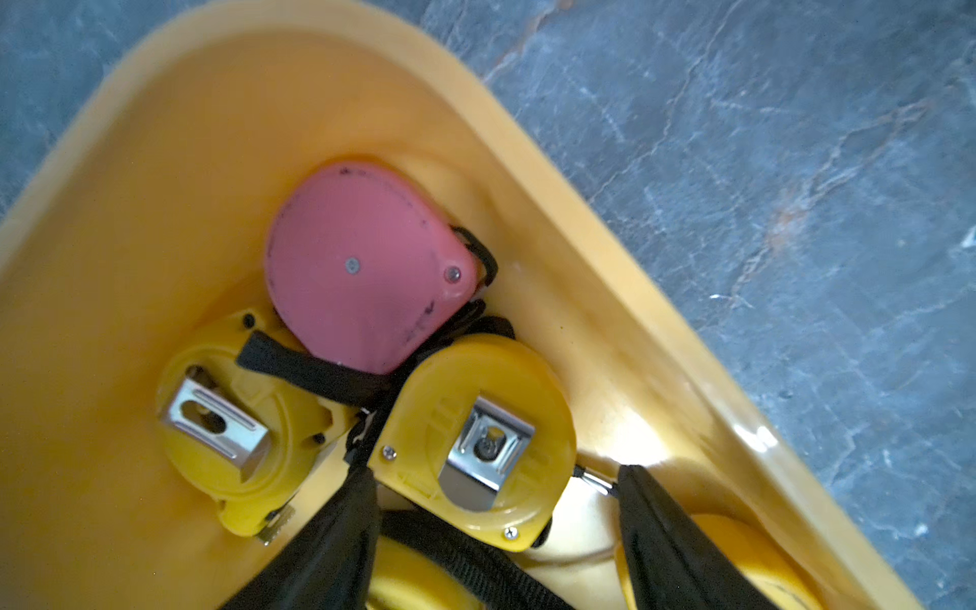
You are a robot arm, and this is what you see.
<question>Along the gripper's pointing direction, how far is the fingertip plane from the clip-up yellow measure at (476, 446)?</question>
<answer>6 millimetres</answer>
